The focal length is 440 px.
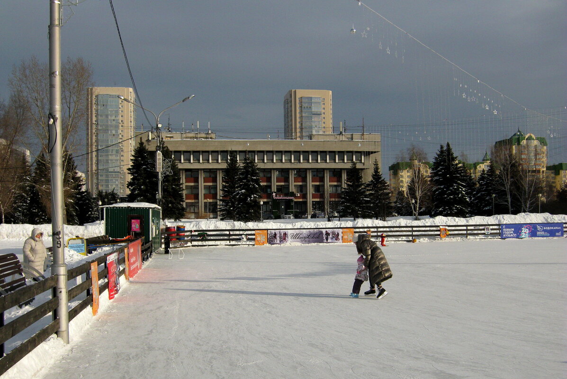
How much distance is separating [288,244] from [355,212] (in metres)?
34.4

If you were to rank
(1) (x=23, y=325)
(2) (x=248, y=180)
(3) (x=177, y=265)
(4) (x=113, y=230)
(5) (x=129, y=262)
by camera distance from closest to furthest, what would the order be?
(1) (x=23, y=325) → (5) (x=129, y=262) → (3) (x=177, y=265) → (4) (x=113, y=230) → (2) (x=248, y=180)

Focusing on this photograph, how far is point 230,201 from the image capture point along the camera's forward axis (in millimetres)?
61562

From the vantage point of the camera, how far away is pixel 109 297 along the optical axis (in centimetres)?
1023

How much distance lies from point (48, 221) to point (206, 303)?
52396mm

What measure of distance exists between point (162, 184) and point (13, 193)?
16928 mm

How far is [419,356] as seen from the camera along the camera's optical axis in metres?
5.83

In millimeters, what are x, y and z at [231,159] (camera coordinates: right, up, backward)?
(-7497, 4333, -64125)

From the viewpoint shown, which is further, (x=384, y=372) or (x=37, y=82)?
(x=37, y=82)

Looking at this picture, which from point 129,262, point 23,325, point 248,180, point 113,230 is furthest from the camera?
point 248,180

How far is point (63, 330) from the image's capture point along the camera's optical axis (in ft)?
21.2

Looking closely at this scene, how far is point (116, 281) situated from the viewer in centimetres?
1119

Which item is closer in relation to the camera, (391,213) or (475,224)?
(475,224)

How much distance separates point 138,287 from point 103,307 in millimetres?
3164

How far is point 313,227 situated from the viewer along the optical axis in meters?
39.7

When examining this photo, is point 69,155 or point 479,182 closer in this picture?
point 69,155

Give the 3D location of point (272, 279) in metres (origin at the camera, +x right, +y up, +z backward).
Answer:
(-0.35, -2.91, -14.27)

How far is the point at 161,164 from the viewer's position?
29.2 meters

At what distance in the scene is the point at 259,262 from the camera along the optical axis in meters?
19.9

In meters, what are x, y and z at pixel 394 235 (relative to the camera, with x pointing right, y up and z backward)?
(8.46, -3.53, -33.56)

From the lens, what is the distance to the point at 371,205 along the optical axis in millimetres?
65250

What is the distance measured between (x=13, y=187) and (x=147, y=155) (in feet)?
67.0

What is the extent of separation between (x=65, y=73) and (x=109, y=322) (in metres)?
34.0
